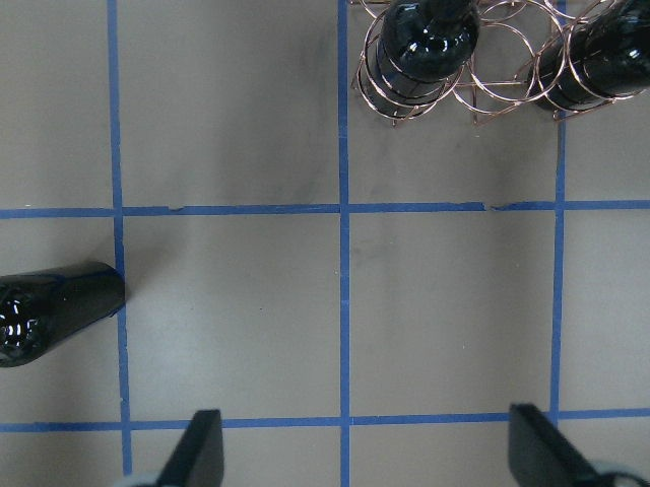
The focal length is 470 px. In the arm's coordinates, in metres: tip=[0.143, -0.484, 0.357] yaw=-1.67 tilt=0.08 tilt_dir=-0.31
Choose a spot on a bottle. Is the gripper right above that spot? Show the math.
Bottle: at (48, 304)
Going straight down, the gripper lands at: (334, 290)
Gap right in the image ≈ -0.230 m
Gap up in the image ≈ 0.011 m (as if seen from straight overhead; perspective puts the point's pixel below the landing spot)
Image right, in the arm's axes = (cos(yaw), sin(yaw)) = (cos(-1.67), sin(-1.67)) = (-0.099, -0.995)
Image up, in the arm's axes = (-sin(yaw), cos(yaw)) = (0.995, -0.099)
Move = gap right * image right + gap up * image up = -0.230 * (-0.099, -0.995) + 0.011 * (0.995, -0.099) = (0.034, 0.228) m
Target = tip + move = (0.143, -0.484) + (0.034, 0.228) = (0.177, -0.256) m
Length of the move = sqrt(0.034^2 + 0.228^2) = 0.231 m
Lined up (within 0.02 m)? 0.231 >= 0.02, so no
